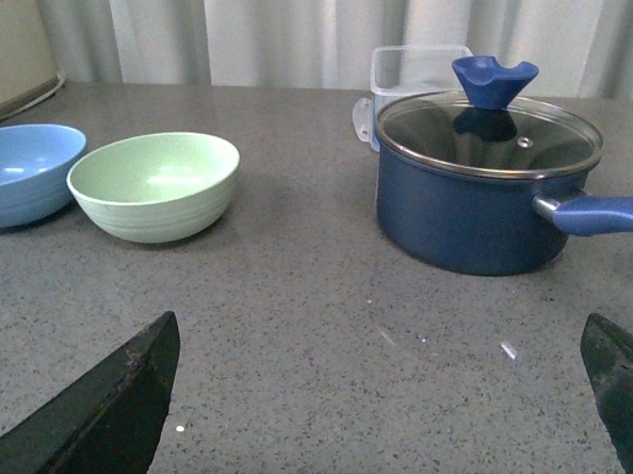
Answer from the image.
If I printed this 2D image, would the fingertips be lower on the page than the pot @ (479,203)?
yes
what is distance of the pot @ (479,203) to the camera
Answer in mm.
327
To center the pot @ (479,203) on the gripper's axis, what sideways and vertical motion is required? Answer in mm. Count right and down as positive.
[91, 86]
